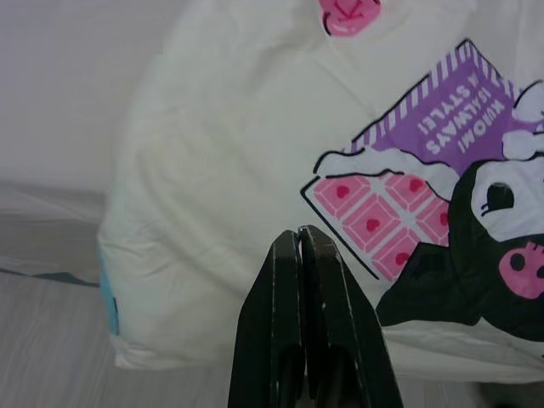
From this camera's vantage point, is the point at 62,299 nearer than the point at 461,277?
No

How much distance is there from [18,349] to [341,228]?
69.1 cm

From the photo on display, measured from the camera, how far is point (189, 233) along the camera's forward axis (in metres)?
0.231

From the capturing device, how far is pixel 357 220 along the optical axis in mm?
221

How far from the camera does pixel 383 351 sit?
6.5 centimetres

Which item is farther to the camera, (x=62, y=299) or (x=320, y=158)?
(x=62, y=299)

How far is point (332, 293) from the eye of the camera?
74 mm

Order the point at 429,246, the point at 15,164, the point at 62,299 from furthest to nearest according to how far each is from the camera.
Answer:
the point at 62,299
the point at 15,164
the point at 429,246

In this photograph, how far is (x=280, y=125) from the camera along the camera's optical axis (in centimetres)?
23.4

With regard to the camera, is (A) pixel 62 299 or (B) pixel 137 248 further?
(A) pixel 62 299

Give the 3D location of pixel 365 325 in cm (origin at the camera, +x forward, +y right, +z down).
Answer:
(6.9, 1.7, 2.3)

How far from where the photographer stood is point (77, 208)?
0.277 m

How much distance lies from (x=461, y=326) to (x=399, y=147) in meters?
0.132

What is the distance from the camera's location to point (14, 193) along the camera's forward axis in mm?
278

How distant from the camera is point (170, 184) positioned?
231 mm

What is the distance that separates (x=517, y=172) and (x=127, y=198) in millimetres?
262

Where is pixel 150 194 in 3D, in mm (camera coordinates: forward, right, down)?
(231, -85, -9)

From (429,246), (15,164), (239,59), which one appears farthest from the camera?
(15,164)

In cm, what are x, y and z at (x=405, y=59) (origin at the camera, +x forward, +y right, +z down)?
(25.5, 9.3, -10.9)

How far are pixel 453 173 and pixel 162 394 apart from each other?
0.580 meters

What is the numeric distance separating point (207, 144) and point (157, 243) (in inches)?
2.90

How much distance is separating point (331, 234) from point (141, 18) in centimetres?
28.0

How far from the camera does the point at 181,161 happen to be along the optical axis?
0.232 metres
